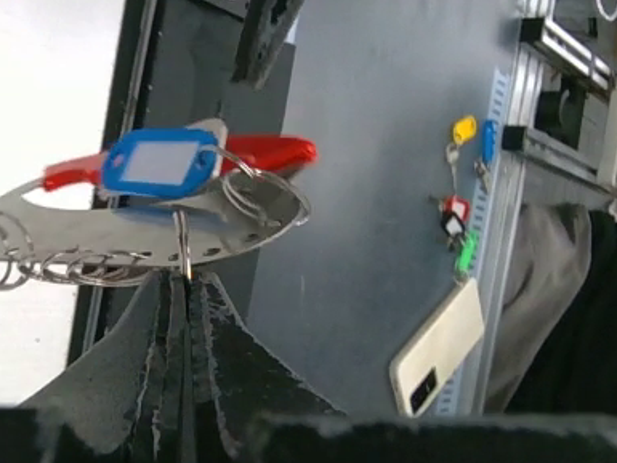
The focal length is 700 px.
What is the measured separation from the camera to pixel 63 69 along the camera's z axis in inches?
15.02

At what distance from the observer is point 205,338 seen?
10.2cm

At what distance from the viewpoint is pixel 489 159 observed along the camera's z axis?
81.4 cm

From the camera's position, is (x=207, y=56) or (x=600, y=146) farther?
(x=600, y=146)

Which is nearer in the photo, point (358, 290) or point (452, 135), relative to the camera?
point (358, 290)

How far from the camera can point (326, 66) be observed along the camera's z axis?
1.865ft

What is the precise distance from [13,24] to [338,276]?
356mm

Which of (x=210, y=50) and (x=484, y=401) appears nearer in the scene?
(x=210, y=50)

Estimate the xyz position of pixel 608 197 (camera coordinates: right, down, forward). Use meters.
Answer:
(0.440, -0.052, 1.116)

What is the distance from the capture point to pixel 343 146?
0.602 meters

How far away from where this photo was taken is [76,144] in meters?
0.395

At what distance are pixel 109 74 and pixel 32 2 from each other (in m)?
0.064

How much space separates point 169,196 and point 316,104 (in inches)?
15.73

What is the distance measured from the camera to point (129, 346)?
0.097 metres

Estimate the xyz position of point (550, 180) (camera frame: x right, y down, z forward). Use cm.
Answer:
(31.2, -6.9, 97.0)

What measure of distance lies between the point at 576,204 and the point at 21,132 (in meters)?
0.882

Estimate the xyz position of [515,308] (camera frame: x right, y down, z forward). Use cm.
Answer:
(26.2, 9.8, 95.9)

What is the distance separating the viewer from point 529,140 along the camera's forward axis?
84.3 centimetres

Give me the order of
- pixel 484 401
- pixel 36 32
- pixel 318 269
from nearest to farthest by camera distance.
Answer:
pixel 36 32 < pixel 318 269 < pixel 484 401

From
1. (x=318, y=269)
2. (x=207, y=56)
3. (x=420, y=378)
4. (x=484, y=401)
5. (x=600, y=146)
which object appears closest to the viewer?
(x=207, y=56)

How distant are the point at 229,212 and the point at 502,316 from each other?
79.9cm

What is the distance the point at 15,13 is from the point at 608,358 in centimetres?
94.7

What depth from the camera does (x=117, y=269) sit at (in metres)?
0.169
